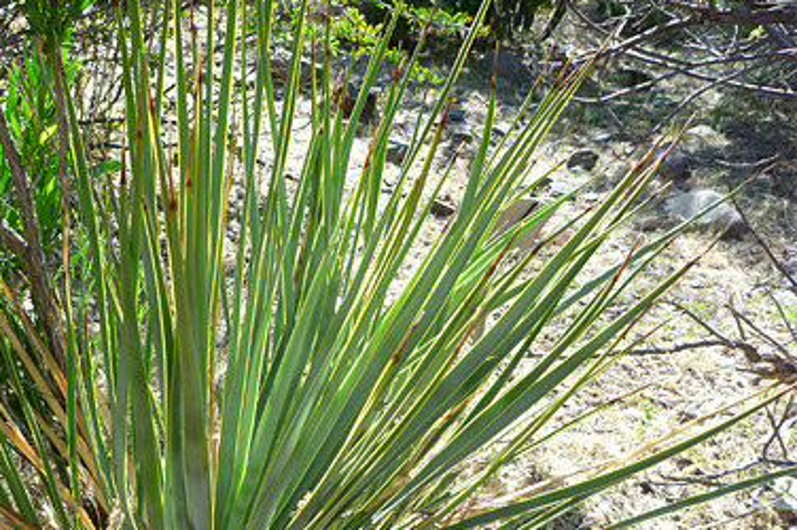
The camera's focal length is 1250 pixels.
What's the distance from my viewpoint to the small rock near (711,217)? Roughly is fine. Don't use digits.
Nine feet
